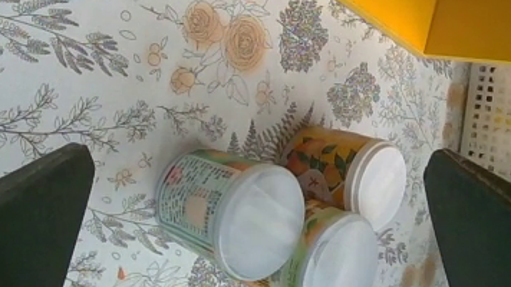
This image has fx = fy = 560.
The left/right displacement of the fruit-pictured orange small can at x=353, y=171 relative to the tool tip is 64 mm to the right.
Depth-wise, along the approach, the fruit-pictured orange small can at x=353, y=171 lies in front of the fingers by 121 mm.
